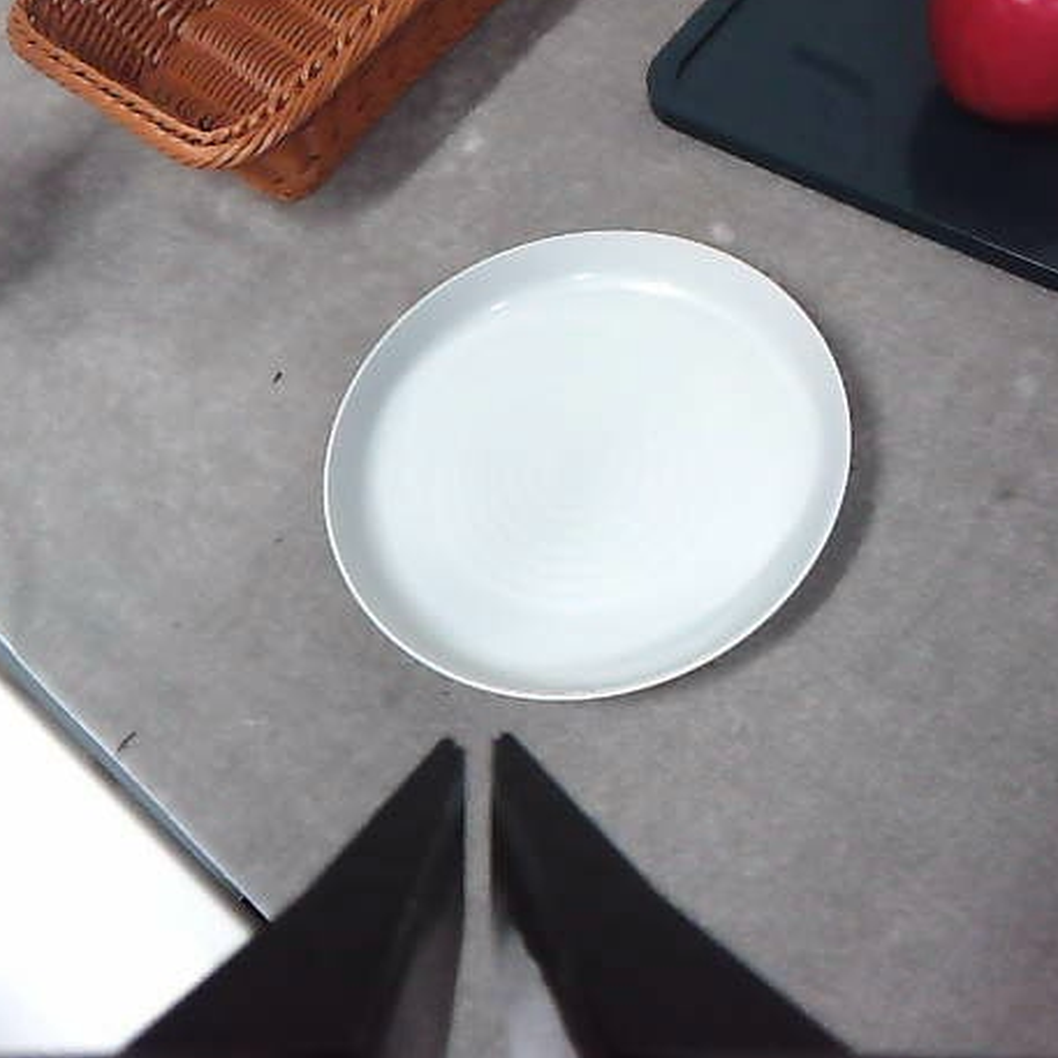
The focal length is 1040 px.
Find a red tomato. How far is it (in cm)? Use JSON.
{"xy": [1033, 42], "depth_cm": 34.3}
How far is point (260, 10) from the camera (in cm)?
53.4
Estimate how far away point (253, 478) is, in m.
0.421
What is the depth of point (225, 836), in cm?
36.0
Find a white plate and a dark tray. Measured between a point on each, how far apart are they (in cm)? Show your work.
White plate: at (589, 454), depth ≈ 38.1 cm
Dark tray: at (802, 70), depth ≈ 42.9 cm
Difference across the image ≈ 18.5 cm
Depth difference = 42.9 − 38.1 = 4.8 cm
Total distance = √(difference across the image² + depth difference²) = √(18.5² + 4.8²) = 19.1 cm
